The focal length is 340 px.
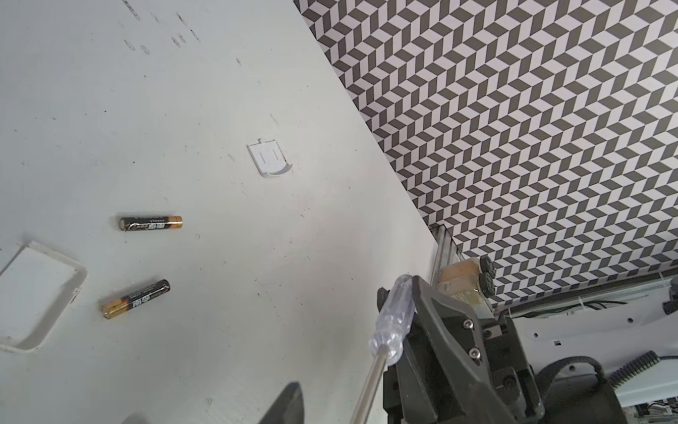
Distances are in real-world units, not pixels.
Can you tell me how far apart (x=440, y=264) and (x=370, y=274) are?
23.8cm

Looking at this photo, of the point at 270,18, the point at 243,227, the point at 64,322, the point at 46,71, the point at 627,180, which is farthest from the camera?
the point at 627,180

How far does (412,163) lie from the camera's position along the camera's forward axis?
2.348ft

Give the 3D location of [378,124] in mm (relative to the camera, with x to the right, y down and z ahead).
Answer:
(90, -170, 703)

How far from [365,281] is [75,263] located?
33.6 centimetres

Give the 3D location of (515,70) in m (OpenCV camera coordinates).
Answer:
(0.315, -0.233, 0.559)

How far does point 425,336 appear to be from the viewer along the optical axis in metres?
0.198

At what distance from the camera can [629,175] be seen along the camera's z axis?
57.5 centimetres

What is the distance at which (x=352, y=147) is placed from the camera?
0.590 metres

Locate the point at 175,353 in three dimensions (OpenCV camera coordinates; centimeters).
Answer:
(-12.5, 10.3, 28.6)

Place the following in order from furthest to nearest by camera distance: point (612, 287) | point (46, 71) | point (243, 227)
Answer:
point (612, 287) → point (243, 227) → point (46, 71)

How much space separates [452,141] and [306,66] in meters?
0.312

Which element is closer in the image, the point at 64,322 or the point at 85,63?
the point at 64,322

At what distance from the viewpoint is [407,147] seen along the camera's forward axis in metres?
0.702

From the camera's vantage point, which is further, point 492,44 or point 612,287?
point 612,287

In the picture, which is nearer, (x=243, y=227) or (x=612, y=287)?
(x=243, y=227)

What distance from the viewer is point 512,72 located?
0.563m

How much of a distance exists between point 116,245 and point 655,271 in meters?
0.909

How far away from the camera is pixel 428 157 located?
0.697m

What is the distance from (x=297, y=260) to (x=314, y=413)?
0.494ft

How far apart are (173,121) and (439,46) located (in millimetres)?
461

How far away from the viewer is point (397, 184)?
67.8 centimetres

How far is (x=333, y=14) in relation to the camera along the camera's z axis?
630 millimetres
